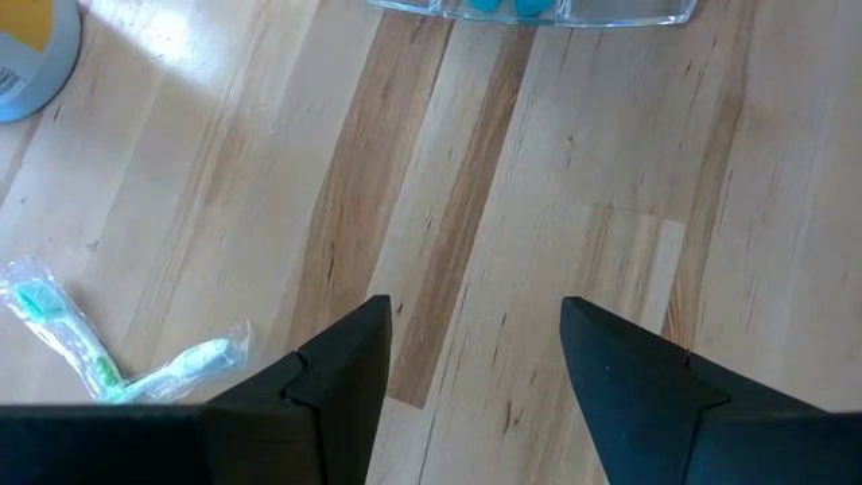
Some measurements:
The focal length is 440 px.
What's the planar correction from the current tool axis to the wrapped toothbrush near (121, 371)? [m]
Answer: Left: 0.184 m, down: 0.092 m.
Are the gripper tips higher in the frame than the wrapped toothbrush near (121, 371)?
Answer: Yes.
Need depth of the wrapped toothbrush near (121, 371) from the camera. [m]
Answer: Around 0.240 m.
